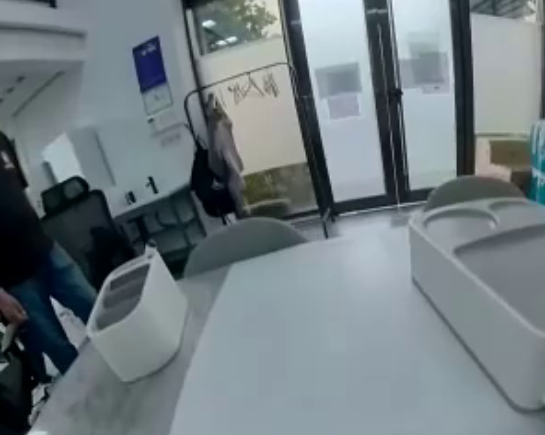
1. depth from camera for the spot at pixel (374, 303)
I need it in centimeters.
31.2
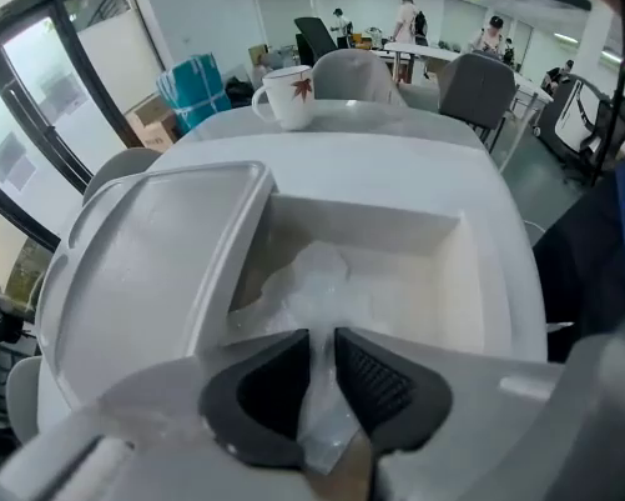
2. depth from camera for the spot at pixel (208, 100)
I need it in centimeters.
135.5
